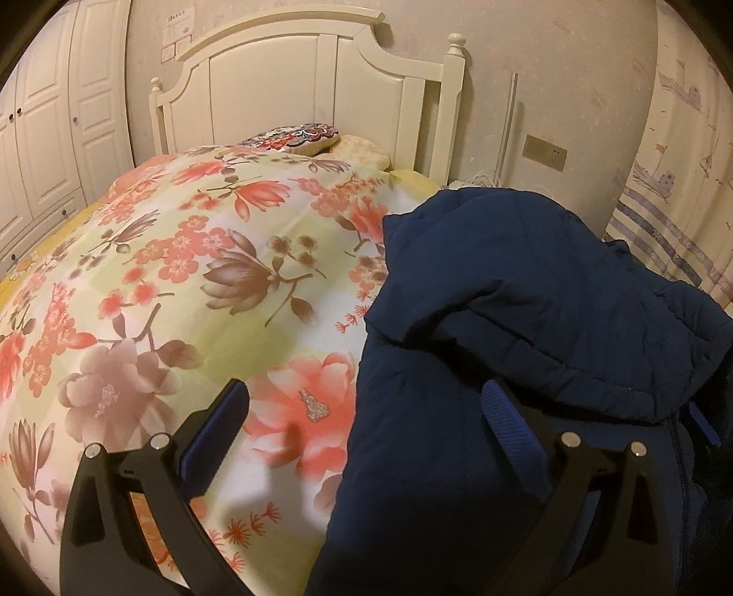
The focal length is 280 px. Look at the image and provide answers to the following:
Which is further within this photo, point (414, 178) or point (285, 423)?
point (414, 178)

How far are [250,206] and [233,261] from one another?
0.219ft

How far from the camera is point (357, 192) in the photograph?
30.5 cm

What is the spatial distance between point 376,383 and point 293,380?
0.051 metres

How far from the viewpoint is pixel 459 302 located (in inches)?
5.06

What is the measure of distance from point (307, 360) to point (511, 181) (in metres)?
1.032

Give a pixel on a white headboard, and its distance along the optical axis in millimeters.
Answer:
[321,83], 795 millimeters

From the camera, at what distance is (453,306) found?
0.130 m

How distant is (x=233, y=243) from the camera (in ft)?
0.622

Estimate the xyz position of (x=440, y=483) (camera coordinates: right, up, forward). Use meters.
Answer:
(0.033, -0.079, 0.102)

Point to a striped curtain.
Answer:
[674, 220]

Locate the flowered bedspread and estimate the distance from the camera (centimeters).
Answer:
(183, 275), 15.7 centimeters

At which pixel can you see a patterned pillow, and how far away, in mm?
(298, 135), 690 mm

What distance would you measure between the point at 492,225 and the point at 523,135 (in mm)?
950

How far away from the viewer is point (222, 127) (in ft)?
3.228

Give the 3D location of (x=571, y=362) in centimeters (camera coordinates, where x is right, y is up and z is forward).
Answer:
(10.6, -3.1, 11.6)

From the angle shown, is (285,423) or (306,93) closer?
(285,423)

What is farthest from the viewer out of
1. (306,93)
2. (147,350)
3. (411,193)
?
(306,93)

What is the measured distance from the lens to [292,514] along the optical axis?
0.105 metres

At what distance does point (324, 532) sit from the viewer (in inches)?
3.99

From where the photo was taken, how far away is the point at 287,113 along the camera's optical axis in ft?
2.953

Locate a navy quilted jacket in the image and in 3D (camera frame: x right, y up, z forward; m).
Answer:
[527,321], at (0.077, -0.009, 0.119)
